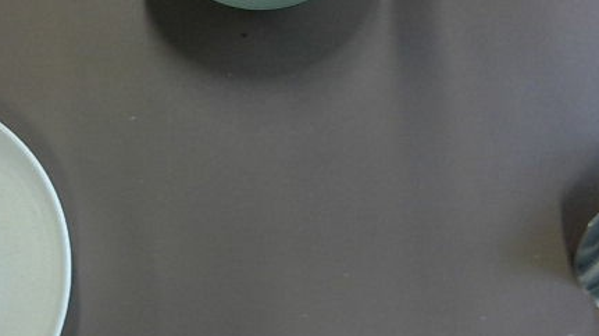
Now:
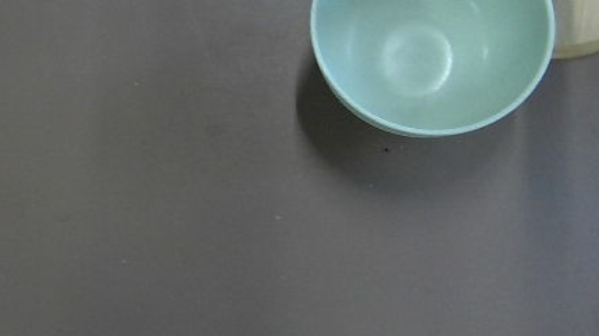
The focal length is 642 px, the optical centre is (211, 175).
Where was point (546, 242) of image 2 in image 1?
[423, 115]
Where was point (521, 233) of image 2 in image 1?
[395, 109]
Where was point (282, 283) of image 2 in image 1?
[141, 191]
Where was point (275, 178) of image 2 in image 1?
[127, 78]
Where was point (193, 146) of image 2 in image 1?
[36, 53]
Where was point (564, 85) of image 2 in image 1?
out of view
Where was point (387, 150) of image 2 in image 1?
[247, 37]
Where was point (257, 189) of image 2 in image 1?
[108, 92]
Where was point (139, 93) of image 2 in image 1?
out of view
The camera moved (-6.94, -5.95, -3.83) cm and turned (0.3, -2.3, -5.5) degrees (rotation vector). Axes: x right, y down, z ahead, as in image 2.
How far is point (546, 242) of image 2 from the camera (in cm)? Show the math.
Same point in image 1: (423, 115)
Lens distortion: small
Corrected for the turn = (423, 115) rotated by (-0.3, 2.3, 5.5) degrees = (457, 140)
Disparity in y = 140 - 242 = -102 px
Pixels from centre = 140 - 175 = -35 px
Depth = (focal length · move down - pixels from centre · move ahead) / disparity = (642 · (-5.95) - (-35) · (-3.83)) / (-102) = (-3819.9 - 134.05) / (-102) = -3953.95 / (-102) = 38.8 cm
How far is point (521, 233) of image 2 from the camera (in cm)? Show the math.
Same point in image 1: (395, 109)
Lens distortion: small
Corrected for the turn = (395, 109) rotated by (-0.3, 2.3, 5.5) degrees = (429, 131)
Disparity in y = 131 - 233 = -102 px
Pixels from centre = 131 - 175 = -44 px
Depth = (focal length · move down - pixels from centre · move ahead) / disparity = (642 · (-5.95) - (-44) · (-3.83)) / (-102) = (-3819.9 - 168.52) / (-102) = -3988.42 / (-102) = 39.1 cm
